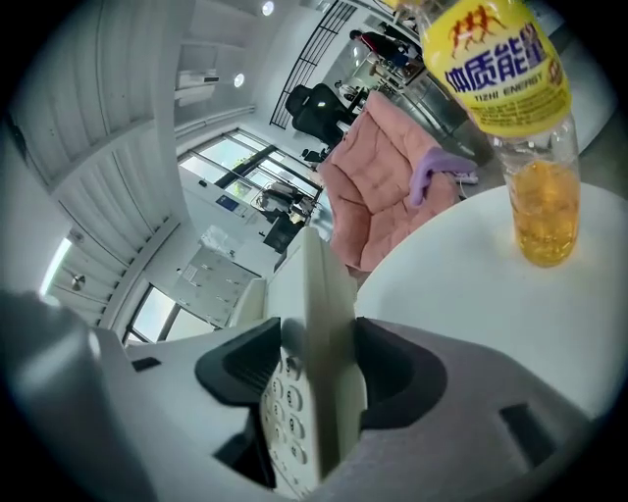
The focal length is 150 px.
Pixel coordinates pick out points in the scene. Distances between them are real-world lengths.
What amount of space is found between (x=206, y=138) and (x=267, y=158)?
7.626ft

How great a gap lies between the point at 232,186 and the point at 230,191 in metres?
0.22

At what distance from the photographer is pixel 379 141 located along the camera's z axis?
0.66 metres

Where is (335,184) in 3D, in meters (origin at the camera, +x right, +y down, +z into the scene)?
(0.124, -0.394, 0.912)

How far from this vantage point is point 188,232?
2.30 meters

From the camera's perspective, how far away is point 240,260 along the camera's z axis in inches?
85.40

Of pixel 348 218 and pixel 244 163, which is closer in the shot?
pixel 348 218

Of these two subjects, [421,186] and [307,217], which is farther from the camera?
[307,217]

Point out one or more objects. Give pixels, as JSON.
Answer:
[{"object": "keypad", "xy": [284, 413]}]

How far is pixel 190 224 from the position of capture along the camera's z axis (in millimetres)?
2381

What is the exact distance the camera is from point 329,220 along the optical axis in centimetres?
365.7

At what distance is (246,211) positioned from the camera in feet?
10.20

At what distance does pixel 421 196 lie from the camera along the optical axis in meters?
0.38

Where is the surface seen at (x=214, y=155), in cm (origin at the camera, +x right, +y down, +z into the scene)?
(-325.9, -290.1, 375.4)

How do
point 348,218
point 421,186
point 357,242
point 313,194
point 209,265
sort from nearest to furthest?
point 421,186
point 357,242
point 348,218
point 209,265
point 313,194

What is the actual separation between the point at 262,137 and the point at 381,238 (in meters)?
6.68

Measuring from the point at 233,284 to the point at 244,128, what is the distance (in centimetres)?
651.4

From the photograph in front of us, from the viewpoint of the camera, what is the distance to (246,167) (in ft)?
13.41
